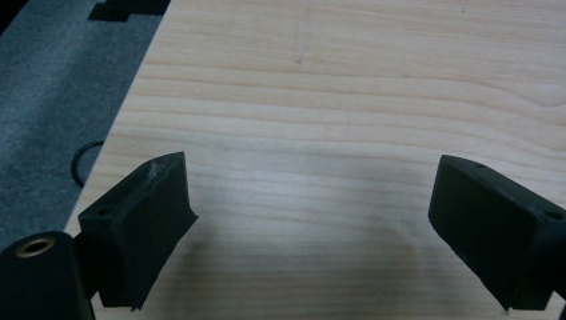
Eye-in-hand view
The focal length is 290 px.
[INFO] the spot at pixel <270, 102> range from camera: 13.8 centimeters.
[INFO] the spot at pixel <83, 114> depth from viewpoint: 87.9 centimeters.
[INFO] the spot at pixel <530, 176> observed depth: 12.0 centimeters.
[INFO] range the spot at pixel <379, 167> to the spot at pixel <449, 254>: 4.1 centimeters.
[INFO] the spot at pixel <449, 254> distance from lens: 10.6 centimeters.
